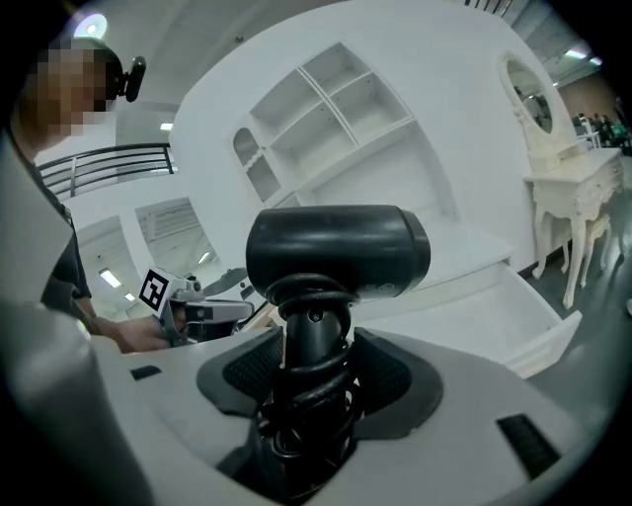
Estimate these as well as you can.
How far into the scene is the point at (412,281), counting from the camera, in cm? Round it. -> roughly 10 centimeters
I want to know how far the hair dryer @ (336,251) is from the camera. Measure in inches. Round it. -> roughly 4 inches
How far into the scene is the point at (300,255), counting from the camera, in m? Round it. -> roughly 0.09 meters
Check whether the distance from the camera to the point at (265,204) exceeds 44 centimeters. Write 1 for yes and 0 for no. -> 1
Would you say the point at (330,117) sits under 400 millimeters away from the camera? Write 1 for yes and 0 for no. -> 0
